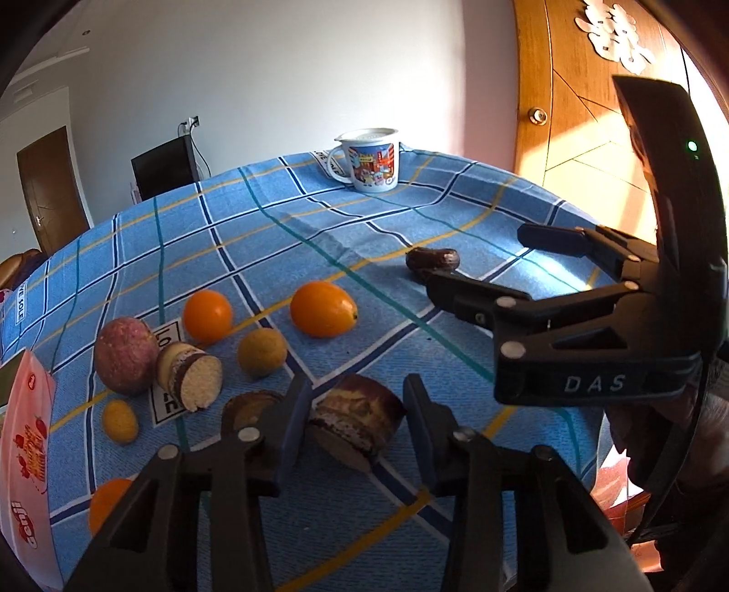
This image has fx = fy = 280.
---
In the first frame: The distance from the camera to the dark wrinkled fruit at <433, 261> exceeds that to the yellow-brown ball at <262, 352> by fifty-nine millimetres.
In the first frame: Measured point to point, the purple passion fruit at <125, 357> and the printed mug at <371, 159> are three hundred ninety-two millimetres apart.
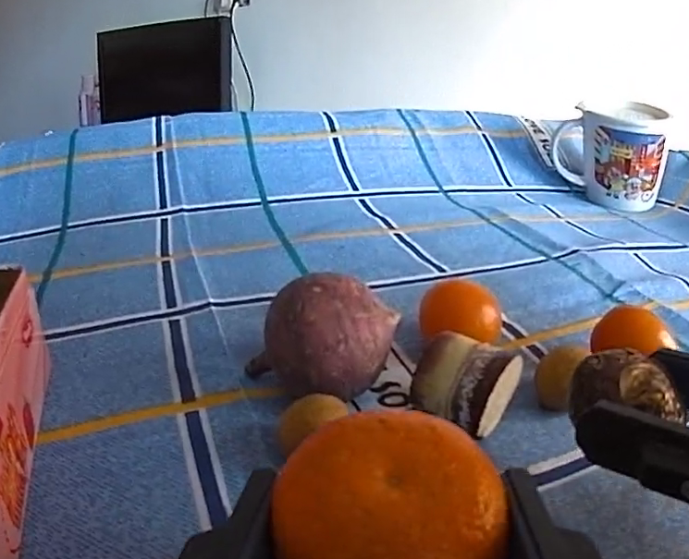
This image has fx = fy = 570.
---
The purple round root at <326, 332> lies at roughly one hundred ninety-three millimetres from the camera.
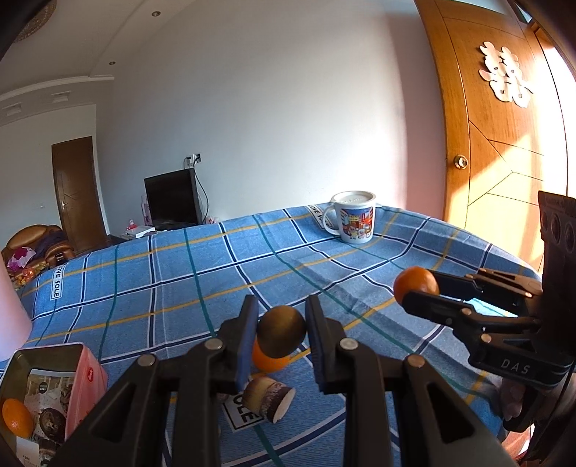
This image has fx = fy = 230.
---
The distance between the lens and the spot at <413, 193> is one thousand six millimetres.
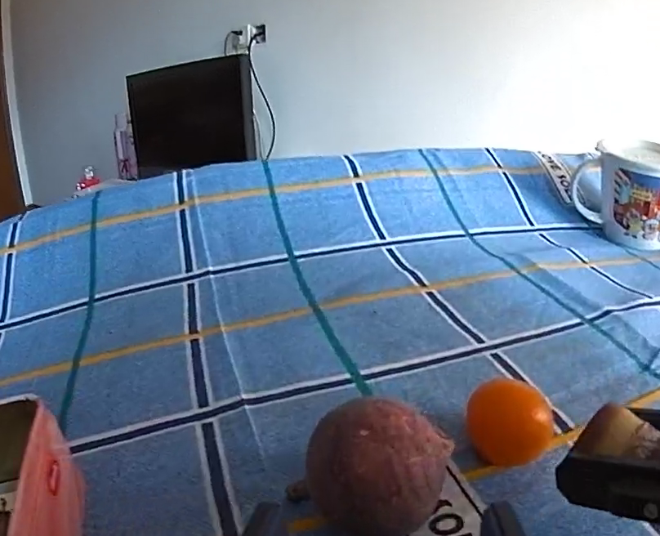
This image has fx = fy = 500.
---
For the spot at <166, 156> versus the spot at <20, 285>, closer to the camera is the spot at <20, 285>.
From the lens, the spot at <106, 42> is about two thousand three hundred twenty-six millimetres away.
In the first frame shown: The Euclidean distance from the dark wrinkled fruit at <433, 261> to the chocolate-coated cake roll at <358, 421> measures one hundred forty-one millimetres.
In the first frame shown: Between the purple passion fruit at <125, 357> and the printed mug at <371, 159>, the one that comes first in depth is the purple passion fruit.
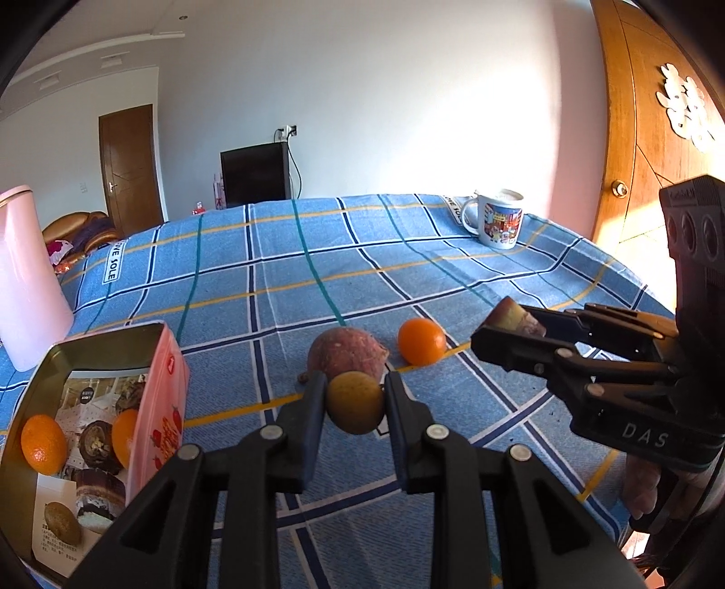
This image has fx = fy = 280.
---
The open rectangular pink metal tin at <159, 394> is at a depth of one hundred twenty-eight millimetres.
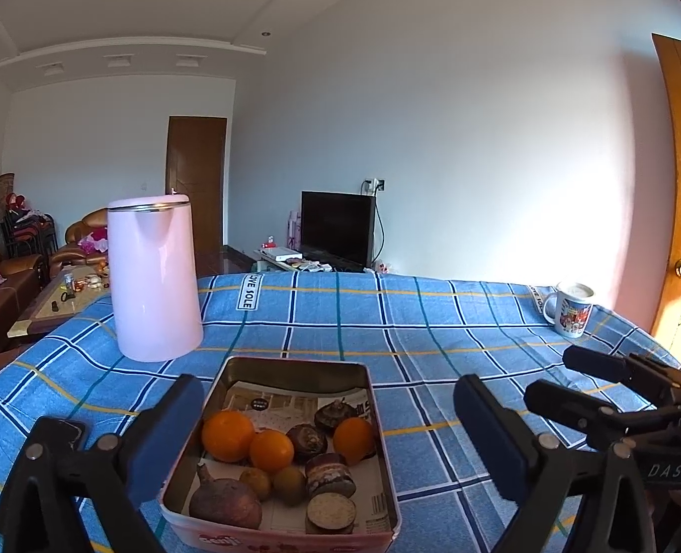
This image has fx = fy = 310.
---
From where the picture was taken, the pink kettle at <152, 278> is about three hundred twenty-six millimetres away.
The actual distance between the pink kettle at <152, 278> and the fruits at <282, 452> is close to two hundred sixty-three millimetres.
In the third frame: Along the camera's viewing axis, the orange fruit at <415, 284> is one hundred forty millimetres out.
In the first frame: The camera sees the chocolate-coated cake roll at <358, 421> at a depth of ninety-six millimetres.
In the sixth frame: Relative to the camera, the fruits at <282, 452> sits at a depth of two hundred millimetres.
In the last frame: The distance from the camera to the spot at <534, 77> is nine hundred eighty millimetres.
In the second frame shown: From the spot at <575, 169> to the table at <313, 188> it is two hundred eighty-one millimetres.
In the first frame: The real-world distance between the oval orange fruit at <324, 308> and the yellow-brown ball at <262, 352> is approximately forty-three millimetres.
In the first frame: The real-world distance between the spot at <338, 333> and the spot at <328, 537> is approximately one hundred twelve millimetres.
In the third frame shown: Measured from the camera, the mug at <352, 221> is four hundred forty-seven millimetres away.
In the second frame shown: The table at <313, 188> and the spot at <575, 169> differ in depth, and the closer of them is the table at <313, 188>.
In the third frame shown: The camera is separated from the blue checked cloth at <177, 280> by three hundred forty-four millimetres.
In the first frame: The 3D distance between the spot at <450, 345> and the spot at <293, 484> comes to one hundred fifteen millimetres.
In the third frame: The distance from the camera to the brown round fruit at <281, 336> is one hundred five millimetres.
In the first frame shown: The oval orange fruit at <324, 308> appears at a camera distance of one hundred fifty-nine millimetres.
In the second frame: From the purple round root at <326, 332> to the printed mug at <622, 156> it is four hundred three millimetres.
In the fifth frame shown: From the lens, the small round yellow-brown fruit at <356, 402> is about one hundred five millimetres away.
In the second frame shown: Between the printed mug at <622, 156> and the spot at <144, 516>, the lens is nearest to the spot at <144, 516>.
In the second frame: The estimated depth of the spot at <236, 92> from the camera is one thousand seven hundred eighty-two millimetres.
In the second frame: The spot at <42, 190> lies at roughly four hundred two millimetres from the camera.
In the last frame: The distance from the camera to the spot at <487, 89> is one thousand one hundred ninety-five millimetres.
